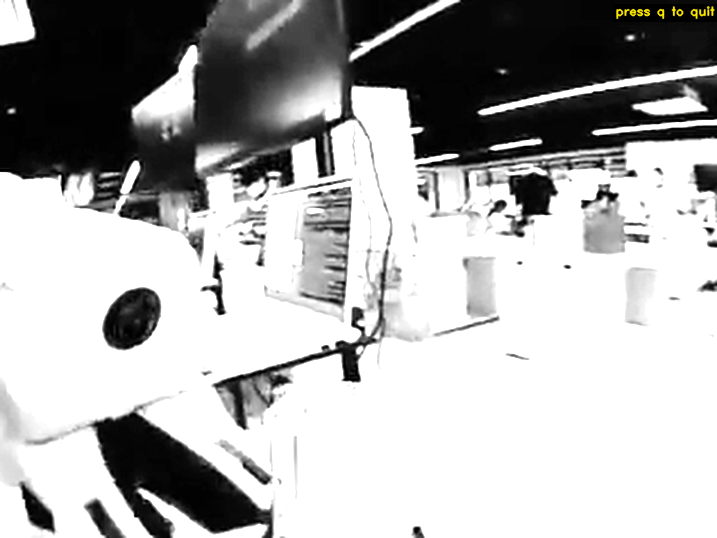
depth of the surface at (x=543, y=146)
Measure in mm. 5360
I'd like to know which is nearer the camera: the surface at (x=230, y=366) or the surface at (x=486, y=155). surface at (x=230, y=366)
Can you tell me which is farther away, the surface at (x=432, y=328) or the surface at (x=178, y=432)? surface at (x=432, y=328)
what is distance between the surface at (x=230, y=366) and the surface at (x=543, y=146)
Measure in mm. 5556
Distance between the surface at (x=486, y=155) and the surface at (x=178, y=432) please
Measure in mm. 5860
